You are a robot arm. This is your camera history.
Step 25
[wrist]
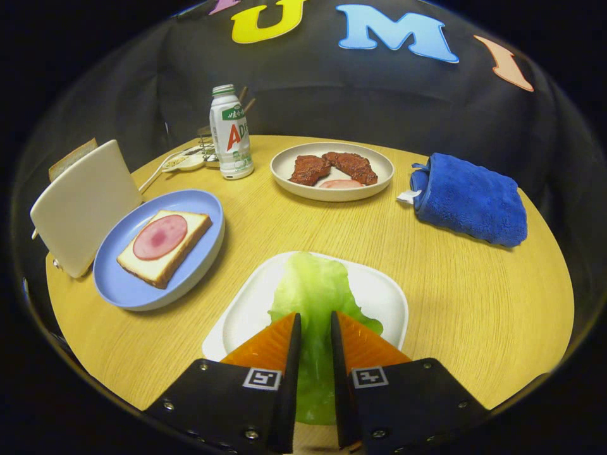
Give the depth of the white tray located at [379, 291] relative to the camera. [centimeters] 16.9cm
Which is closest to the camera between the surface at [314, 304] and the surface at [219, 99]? the surface at [314, 304]
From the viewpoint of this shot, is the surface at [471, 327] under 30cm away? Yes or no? yes
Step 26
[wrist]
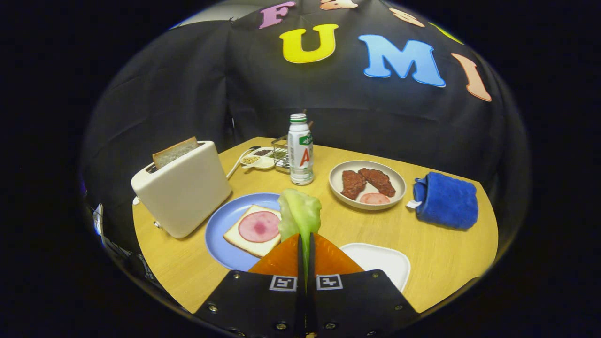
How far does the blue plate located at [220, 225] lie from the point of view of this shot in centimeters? 25.6cm
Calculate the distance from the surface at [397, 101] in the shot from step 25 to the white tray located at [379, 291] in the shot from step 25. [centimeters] 58.9cm
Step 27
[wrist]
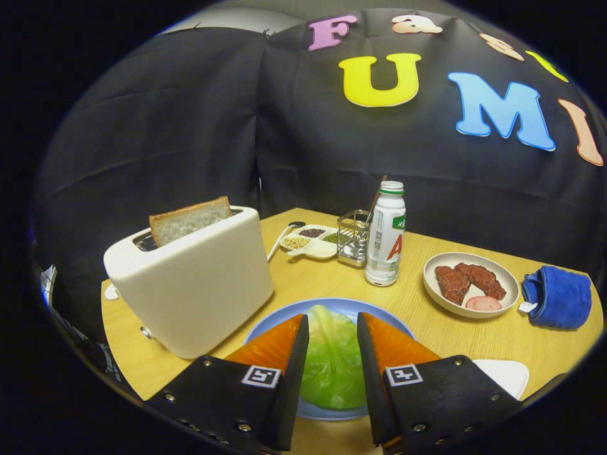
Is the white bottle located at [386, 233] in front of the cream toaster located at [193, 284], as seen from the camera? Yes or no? no
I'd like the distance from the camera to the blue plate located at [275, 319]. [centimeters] 24.9cm
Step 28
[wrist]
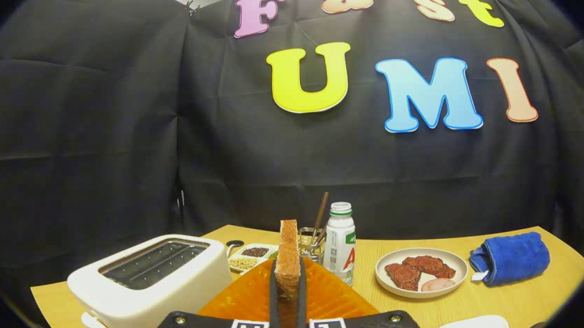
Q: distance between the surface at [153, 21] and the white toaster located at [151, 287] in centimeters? 117.2cm
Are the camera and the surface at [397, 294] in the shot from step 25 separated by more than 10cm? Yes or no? yes
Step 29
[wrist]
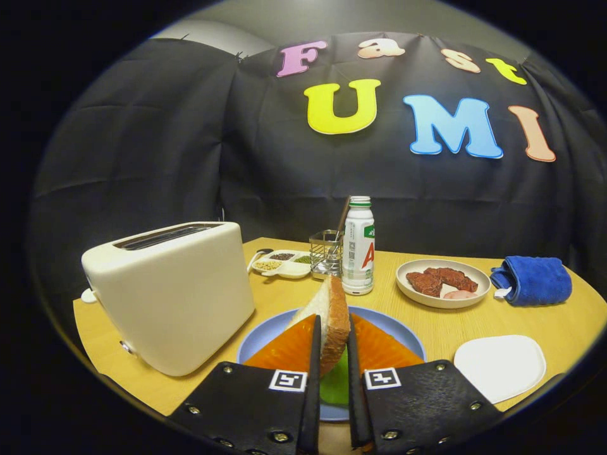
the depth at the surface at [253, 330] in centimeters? 21.6cm
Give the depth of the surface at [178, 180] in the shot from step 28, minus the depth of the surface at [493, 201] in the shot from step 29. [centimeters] 45.3cm
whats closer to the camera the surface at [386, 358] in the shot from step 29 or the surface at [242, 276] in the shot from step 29 the surface at [386, 358] in the shot from step 29
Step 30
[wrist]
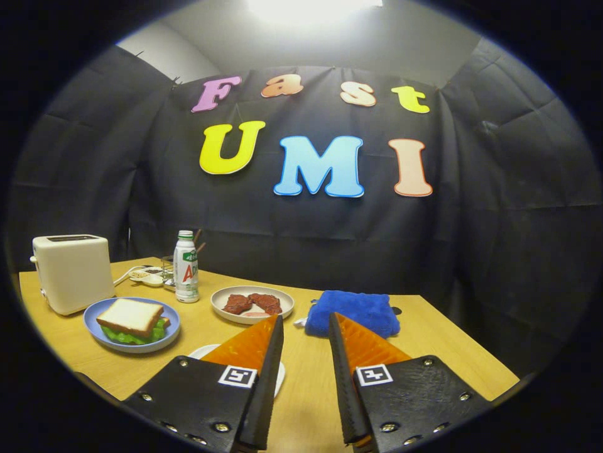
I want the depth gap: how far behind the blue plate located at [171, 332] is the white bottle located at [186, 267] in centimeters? 17.5cm
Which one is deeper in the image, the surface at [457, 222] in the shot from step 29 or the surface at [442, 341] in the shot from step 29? the surface at [457, 222] in the shot from step 29
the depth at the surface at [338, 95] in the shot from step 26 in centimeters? 57.0cm
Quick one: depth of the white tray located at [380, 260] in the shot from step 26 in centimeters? 18.4cm
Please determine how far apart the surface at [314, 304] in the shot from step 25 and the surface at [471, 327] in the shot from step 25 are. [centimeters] 16.2cm
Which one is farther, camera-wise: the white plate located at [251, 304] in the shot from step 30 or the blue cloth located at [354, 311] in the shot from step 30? the white plate
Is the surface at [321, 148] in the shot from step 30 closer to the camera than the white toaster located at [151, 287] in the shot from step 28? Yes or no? no
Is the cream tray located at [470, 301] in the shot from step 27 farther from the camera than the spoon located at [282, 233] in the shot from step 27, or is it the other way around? the spoon
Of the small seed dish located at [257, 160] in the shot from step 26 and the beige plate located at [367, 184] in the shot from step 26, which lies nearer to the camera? the beige plate
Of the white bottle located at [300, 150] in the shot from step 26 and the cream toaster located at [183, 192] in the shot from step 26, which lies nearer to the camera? the cream toaster
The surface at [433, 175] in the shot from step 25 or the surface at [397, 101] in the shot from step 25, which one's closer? the surface at [433, 175] in the shot from step 25
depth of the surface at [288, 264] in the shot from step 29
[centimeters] 49.7cm
